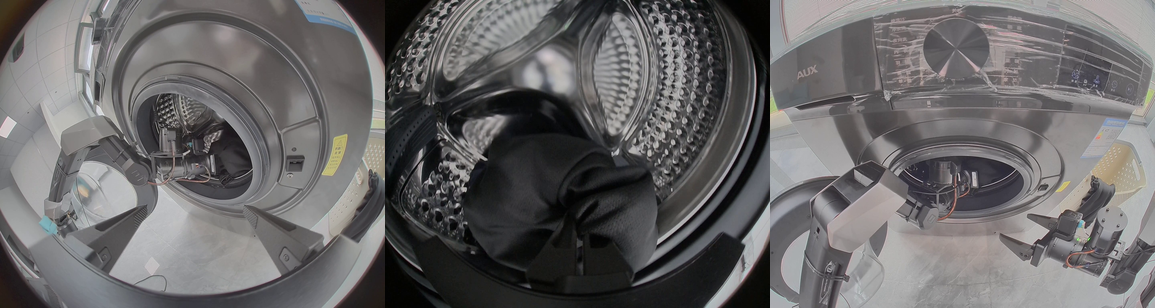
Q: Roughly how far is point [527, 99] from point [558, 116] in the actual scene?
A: 6.1 cm
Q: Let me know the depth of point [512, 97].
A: 13.7 cm
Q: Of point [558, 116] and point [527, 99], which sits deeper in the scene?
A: point [558, 116]
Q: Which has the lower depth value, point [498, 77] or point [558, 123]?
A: point [498, 77]
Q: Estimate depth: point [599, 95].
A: 17.8 cm
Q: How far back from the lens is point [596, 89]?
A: 16.7 cm
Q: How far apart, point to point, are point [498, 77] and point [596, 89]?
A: 16.5 cm
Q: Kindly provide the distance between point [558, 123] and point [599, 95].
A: 9.4 cm
